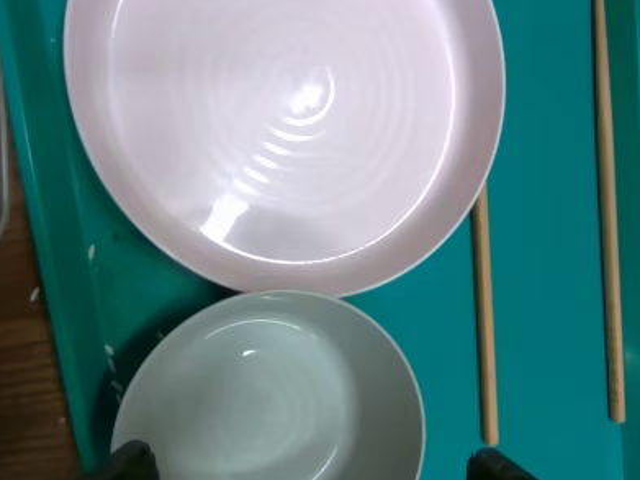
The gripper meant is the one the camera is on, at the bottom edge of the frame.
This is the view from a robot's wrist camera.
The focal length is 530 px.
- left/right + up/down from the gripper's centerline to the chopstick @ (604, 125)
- Right by 15.8 centimetres, up by 2.2 centimetres.
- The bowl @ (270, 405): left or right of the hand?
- Left.
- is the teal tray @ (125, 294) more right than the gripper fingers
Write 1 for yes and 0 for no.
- 0
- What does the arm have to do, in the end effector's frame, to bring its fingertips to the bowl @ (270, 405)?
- Left by 1.9 centimetres, down by 8.6 centimetres, forward by 12.3 centimetres.
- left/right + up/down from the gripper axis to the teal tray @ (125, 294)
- Left by 7.9 centimetres, down by 3.1 centimetres.
